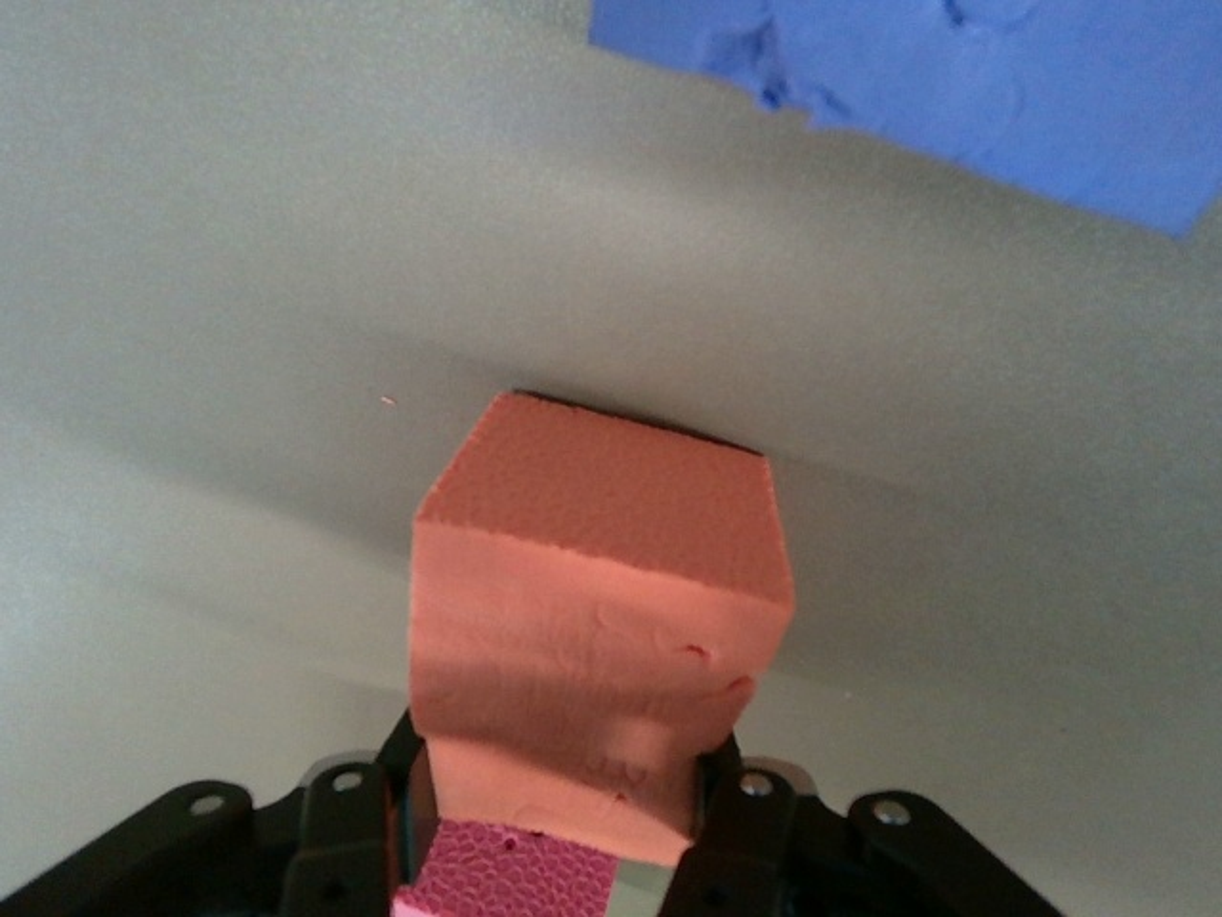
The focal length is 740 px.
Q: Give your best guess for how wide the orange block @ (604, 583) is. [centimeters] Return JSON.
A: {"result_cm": 5.4}
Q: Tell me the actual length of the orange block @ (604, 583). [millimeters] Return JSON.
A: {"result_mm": 79}
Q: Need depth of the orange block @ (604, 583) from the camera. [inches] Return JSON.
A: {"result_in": 4.2}
